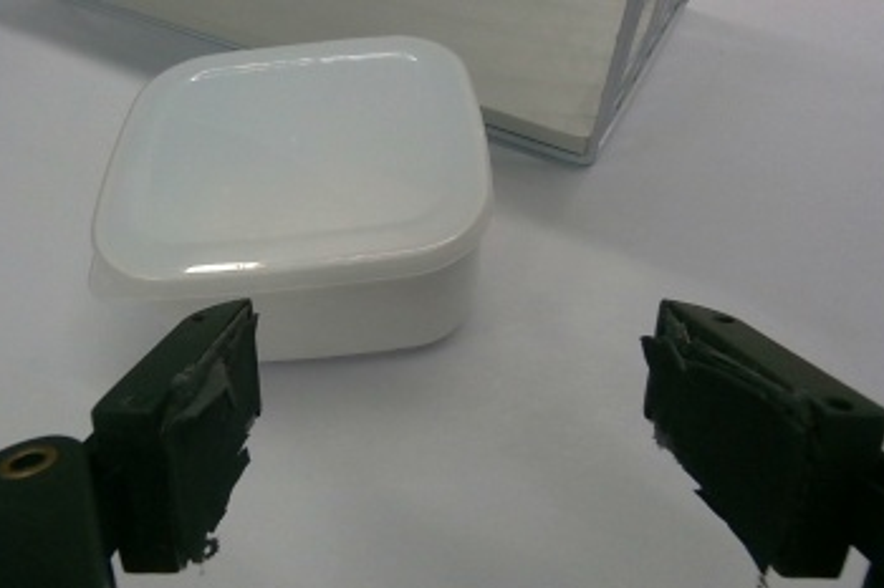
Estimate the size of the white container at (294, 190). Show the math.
Real size ~ 12.4 cm
Edges: (94, 218), (492, 185)
Size in the image = sqrt((492 - 94)**2 + (218 - 185)**2) = 399 px
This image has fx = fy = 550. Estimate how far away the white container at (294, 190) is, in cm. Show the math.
Distance from the camera = focal length * real size / size in the image = 550 * 12.4 / 399 = 17.1 cm
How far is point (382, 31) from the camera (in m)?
0.307
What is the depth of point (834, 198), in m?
0.236
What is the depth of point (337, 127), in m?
0.187
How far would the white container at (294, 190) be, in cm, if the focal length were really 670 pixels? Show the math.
Distance from the camera = focal length * real size / size in the image = 670 * 12.4 / 399 = 20.8 cm
